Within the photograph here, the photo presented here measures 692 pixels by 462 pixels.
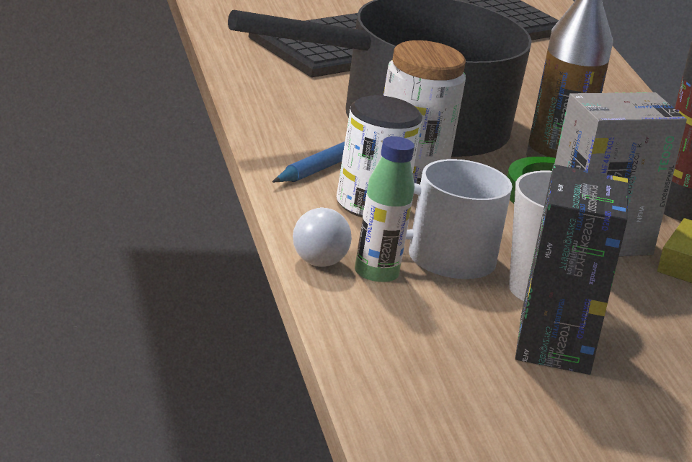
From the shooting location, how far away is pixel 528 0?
2.57 metres

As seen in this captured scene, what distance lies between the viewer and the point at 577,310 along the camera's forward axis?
1.65 m

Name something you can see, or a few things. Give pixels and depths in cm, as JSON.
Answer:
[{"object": "pot", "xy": [432, 24], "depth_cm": 219.1}, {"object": "box", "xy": [572, 268], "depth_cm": 163.3}]

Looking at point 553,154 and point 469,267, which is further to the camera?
point 553,154

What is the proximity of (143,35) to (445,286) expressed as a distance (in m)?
2.25

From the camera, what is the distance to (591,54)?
2003 millimetres

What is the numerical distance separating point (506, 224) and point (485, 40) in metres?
0.33

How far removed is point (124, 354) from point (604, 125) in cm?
117.3

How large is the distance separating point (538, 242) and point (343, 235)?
20.4cm

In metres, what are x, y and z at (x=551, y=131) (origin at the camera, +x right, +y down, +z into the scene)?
(0.227, -0.111, 2.048)

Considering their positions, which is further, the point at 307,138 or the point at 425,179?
the point at 307,138

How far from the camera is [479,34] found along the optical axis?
2182 millimetres

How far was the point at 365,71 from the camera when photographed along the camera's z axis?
2.06 metres

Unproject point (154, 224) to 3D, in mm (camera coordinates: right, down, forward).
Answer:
(-329, -11, 3171)

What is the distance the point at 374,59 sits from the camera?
2.04 meters

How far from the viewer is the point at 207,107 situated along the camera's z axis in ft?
7.02

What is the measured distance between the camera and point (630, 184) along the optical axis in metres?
1.86

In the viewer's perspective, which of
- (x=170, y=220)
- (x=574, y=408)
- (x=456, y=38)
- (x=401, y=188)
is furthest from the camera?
(x=170, y=220)
